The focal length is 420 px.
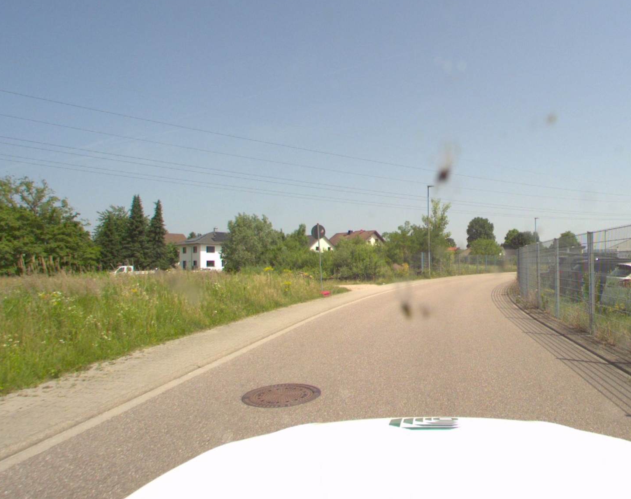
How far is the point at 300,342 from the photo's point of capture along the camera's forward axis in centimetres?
794

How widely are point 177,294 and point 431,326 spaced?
18.5 ft

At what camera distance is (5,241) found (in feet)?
187

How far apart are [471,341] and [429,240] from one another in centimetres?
2756

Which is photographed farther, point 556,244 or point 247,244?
point 247,244

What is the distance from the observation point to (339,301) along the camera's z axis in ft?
50.2

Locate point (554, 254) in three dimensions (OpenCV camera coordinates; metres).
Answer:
(6.29, 0.11, 10.06)

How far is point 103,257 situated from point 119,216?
9.06 metres

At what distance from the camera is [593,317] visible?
7442 millimetres

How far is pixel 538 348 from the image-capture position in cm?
664

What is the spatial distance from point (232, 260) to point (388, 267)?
35.0 meters

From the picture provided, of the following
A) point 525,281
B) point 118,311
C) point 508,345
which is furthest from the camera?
point 525,281

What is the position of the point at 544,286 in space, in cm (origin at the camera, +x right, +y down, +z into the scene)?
(682, 110, 1142)

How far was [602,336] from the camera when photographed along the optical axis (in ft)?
22.8

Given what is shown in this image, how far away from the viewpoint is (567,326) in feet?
27.3

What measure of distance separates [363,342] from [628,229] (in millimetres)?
4897

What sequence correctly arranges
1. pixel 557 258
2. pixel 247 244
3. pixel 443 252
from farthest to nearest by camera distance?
pixel 247 244 > pixel 443 252 > pixel 557 258

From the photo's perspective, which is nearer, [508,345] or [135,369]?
[135,369]

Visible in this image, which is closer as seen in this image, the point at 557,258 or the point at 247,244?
the point at 557,258

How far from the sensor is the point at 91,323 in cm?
775

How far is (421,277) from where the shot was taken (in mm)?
32113

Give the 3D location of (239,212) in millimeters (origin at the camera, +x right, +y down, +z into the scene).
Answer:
(-9311, -4894, 61880)

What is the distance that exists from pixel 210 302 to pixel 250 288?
216cm
